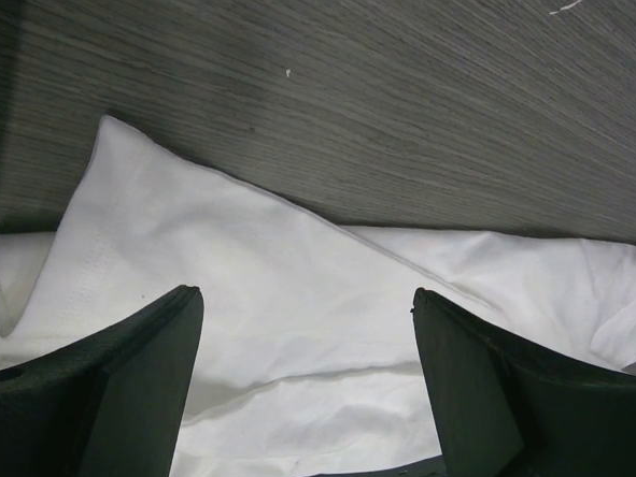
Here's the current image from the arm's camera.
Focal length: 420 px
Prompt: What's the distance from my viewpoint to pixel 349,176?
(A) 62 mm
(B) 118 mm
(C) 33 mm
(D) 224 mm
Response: D

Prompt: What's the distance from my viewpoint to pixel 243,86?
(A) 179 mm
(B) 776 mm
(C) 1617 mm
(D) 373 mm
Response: A

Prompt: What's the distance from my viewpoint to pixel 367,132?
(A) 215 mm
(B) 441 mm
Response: A

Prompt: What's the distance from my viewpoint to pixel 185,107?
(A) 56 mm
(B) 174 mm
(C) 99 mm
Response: B

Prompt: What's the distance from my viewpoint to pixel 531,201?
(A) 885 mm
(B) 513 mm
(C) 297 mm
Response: C

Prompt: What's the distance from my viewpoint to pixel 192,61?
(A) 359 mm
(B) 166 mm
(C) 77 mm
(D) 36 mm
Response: B

